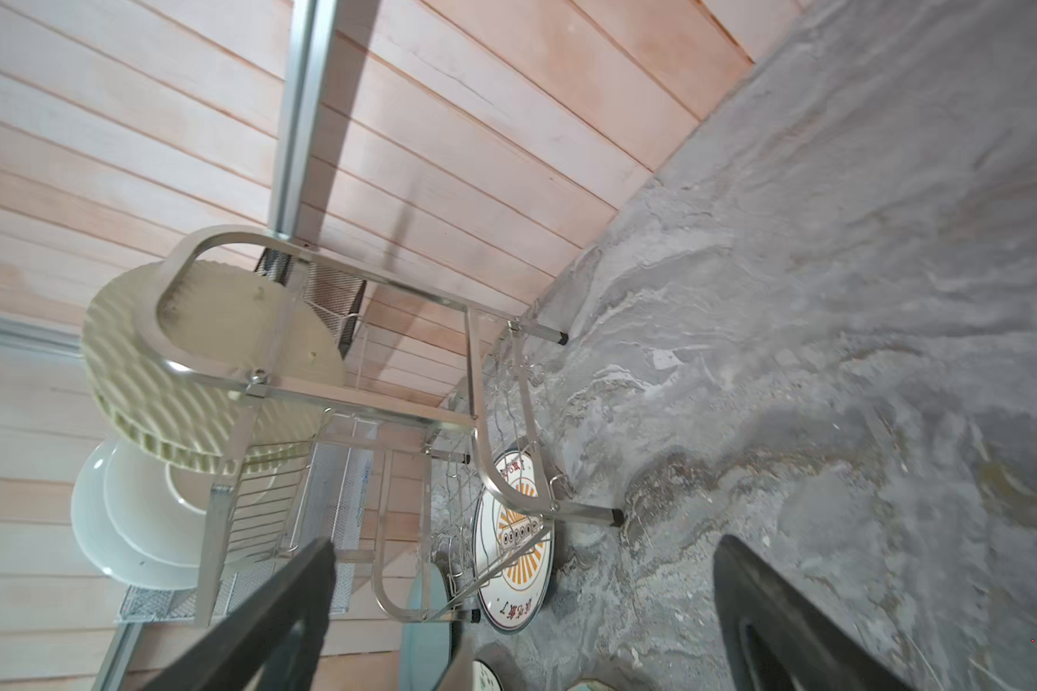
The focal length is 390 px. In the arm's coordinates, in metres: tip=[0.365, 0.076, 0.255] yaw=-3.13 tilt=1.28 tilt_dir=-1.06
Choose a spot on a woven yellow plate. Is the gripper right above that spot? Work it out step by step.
Woven yellow plate: pixel (173, 414)
Where the gripper would land: (923, 578)
Offset right in the picture ≈ -0.250 m
Offset up in the picture ≈ 0.087 m
Picture right, in the arm's axes = (cos(yaw), sin(yaw)) = (cos(-3.13), sin(-3.13)) = (-1.000, -0.012)
Picture up, in the arm's axes = (-sin(yaw), cos(yaw)) = (0.012, -1.000)
Move = offset right · picture right + offset up · picture up = -0.250 · (-1.000, -0.012) + 0.087 · (0.012, -1.000) = (0.251, -0.084) m
Target = tip + move = (0.365, 0.076) + (0.251, -0.084) = (0.616, -0.008) m
Length of the move = √(0.251² + (-0.084)²) = 0.265 m
Lined up (within 0.02 m)? 0.265 ≥ 0.02, so no
